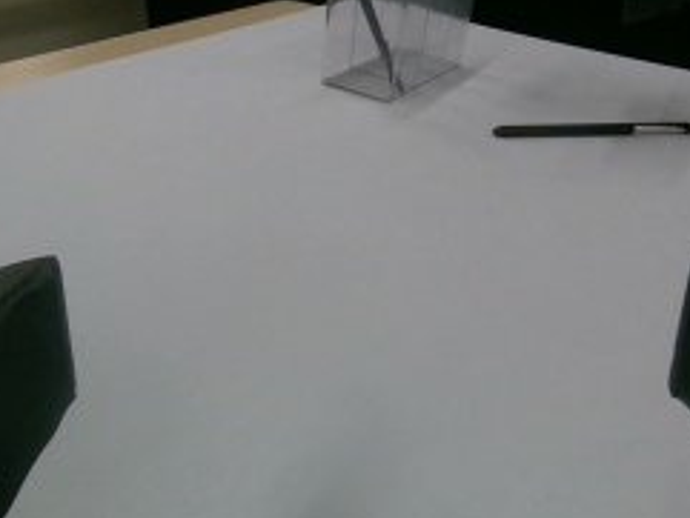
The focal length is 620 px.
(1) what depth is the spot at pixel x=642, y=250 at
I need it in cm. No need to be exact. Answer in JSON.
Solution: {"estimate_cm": 31}
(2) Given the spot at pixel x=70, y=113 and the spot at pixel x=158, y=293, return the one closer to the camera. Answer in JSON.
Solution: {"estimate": "spot at pixel x=158, y=293"}
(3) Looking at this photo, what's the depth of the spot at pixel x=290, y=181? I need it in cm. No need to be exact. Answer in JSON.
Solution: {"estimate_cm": 33}
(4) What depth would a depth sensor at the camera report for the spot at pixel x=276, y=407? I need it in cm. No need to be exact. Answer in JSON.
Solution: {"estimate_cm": 20}
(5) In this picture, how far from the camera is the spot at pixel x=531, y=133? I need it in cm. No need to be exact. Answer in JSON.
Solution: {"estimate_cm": 40}
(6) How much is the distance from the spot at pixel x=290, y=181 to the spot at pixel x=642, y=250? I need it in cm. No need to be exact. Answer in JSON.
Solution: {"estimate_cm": 18}
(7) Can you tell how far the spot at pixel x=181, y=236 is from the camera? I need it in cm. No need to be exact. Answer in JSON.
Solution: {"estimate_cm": 27}
